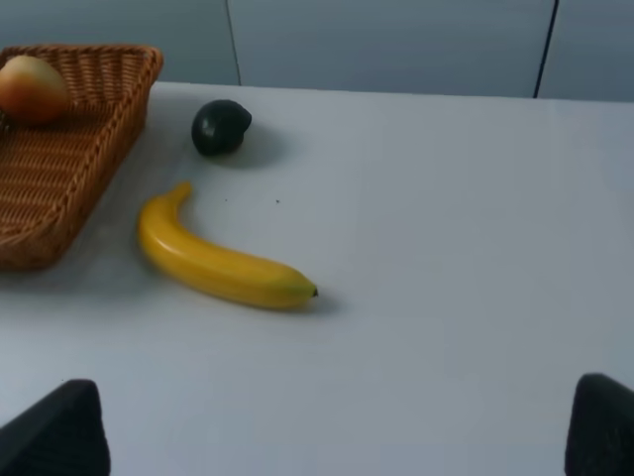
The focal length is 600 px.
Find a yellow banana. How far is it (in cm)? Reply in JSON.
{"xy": [216, 259], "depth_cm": 45.4}
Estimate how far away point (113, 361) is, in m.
0.436
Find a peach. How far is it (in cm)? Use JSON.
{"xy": [33, 88], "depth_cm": 59.4}
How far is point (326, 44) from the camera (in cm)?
76.7
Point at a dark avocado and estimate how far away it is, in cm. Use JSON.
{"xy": [220, 127], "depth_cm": 57.5}
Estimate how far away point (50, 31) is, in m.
0.830
